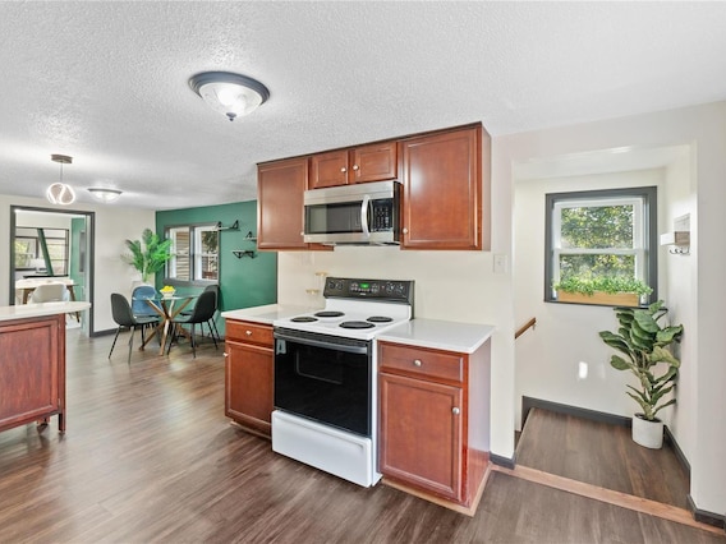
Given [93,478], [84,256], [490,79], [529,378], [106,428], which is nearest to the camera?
[490,79]

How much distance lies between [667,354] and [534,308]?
1.08 metres

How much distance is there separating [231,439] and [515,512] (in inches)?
75.6

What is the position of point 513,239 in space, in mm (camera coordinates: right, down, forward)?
(964, -210, 2342)

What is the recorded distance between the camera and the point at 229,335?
2.82 metres

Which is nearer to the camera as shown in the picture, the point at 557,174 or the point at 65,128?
the point at 65,128

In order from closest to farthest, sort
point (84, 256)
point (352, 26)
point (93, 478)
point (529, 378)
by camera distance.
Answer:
point (352, 26), point (93, 478), point (529, 378), point (84, 256)

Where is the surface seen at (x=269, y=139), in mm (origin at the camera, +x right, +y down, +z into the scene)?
(-637, -899, 2493)

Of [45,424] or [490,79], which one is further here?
[45,424]

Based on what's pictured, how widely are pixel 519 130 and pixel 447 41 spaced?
3.71 ft

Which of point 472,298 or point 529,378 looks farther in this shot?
point 529,378

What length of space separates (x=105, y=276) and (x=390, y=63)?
6.30m

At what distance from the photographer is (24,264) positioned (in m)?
7.95

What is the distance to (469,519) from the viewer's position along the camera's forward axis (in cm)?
190

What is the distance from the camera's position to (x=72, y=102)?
190cm

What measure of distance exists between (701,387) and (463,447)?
1.24 m

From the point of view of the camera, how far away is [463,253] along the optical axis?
2.48 metres

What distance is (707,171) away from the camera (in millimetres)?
1824

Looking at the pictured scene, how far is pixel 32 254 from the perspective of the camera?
804 cm

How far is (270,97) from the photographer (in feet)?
6.01

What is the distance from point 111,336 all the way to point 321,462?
5273 millimetres

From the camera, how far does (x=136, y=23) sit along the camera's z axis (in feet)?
4.11

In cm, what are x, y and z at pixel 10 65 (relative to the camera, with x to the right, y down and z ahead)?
(-146, -86, 153)
